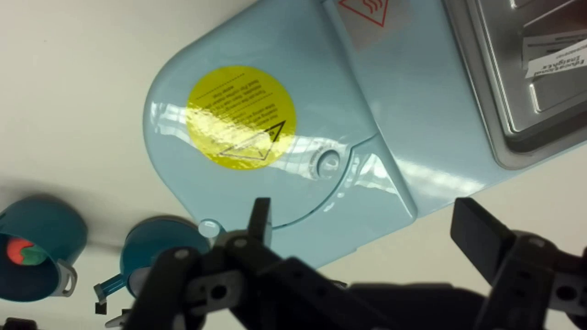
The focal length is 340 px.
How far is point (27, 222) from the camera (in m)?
0.409
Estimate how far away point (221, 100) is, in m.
0.192
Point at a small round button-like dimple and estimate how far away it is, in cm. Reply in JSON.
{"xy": [329, 162], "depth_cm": 21.2}
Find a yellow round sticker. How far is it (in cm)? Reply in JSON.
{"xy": [241, 109], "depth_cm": 19.5}
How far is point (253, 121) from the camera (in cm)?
19.8
